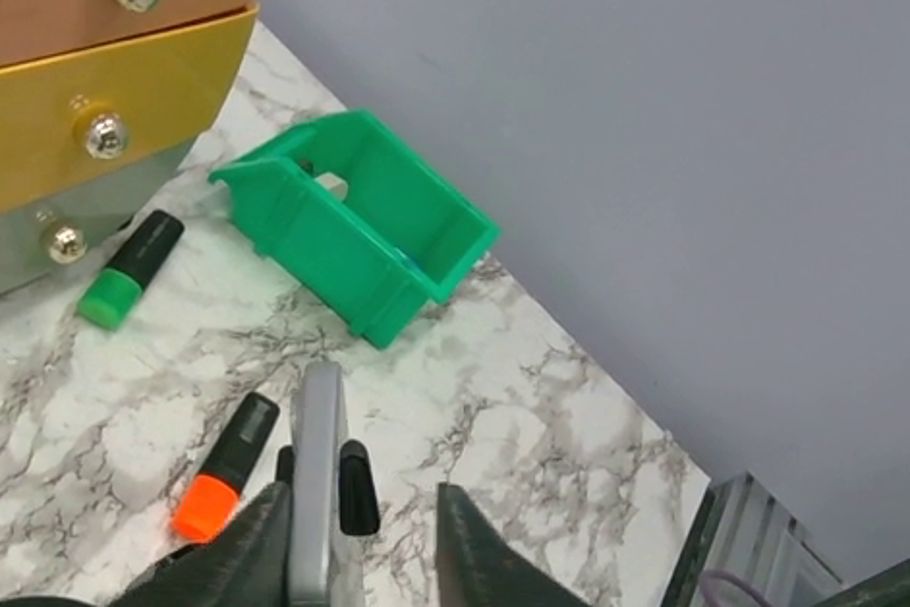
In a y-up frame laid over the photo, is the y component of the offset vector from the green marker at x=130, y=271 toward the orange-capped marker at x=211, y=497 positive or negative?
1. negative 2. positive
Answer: 1.
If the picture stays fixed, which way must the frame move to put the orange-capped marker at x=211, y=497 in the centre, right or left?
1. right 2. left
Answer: 2.
